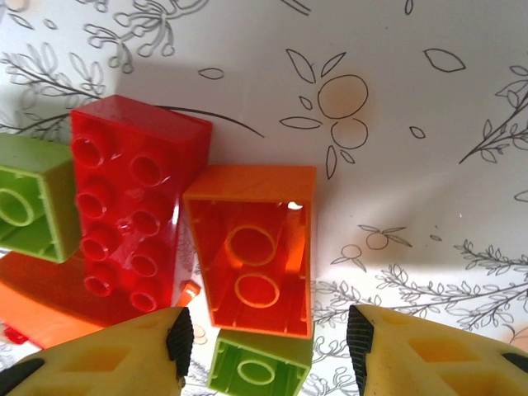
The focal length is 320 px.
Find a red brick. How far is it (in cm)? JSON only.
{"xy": [133, 207], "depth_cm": 8.9}
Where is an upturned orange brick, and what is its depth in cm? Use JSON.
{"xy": [256, 264], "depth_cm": 8.6}
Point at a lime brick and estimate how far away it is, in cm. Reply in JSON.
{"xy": [260, 370], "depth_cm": 11.3}
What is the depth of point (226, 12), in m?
0.08
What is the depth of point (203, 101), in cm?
9.1
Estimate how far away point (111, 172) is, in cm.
8.5
